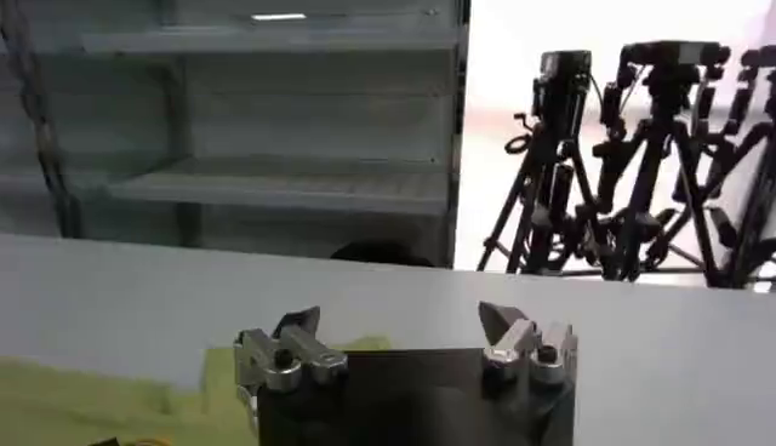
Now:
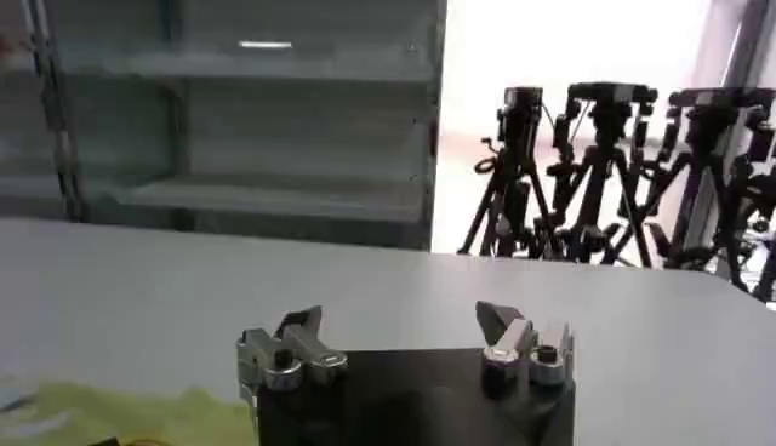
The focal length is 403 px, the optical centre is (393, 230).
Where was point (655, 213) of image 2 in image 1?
[718, 195]
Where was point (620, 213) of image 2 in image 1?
[676, 197]
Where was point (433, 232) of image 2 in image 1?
[458, 222]
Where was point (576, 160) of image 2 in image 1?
[627, 137]
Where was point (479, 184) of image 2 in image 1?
[512, 166]
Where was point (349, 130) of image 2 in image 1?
[363, 108]
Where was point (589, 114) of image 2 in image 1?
[644, 81]
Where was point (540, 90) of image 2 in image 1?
[588, 54]
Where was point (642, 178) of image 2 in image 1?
[703, 155]
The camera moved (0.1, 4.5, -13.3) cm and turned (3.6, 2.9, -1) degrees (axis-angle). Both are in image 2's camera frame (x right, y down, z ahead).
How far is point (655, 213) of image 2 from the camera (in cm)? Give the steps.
Same point in image 1: (718, 195)
Lens distortion: small
With the camera's turn undone = (718, 195) rotated by (-3.6, -2.9, 1) degrees = (685, 227)
Disparity in x = 685 − 655 = 30 px
Pixels from centre = 685 − 393 = 292 px
Depth = (focal length × move right − pixels from centre × move ahead) / disparity = (403 × 0.1 − 292 × (-13.3)) / 30 = (40.3 − (-3883.6)) / 30 = 3923.9 / 30 = 130.8 cm
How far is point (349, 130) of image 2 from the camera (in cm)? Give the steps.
Same point in image 1: (363, 108)
Lens distortion: small
With the camera's turn undone = (363, 108) rotated by (-3.6, -2.9, 1) degrees = (345, 134)
Disparity in x = 345 − 349 = -4 px, too small to triangulate
Depth ≈ 139.1 cm
